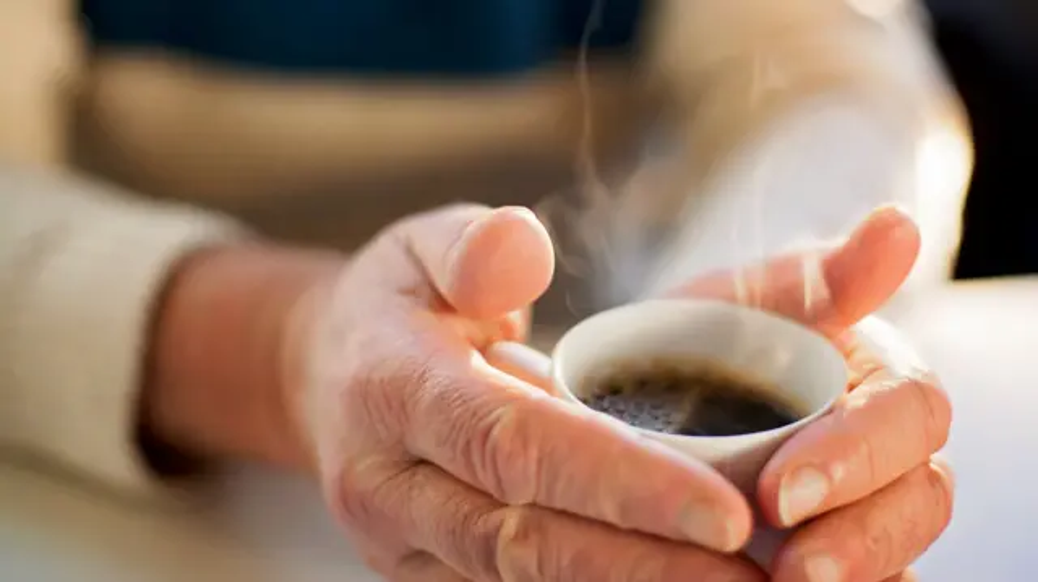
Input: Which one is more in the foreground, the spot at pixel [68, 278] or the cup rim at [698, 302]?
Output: cup rim at [698, 302]
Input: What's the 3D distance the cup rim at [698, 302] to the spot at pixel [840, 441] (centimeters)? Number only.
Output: 6.2
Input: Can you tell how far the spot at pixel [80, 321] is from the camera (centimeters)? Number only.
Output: 59.3
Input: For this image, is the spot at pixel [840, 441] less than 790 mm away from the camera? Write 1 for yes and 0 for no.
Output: 1
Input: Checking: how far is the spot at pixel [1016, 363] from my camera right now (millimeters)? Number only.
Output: 641
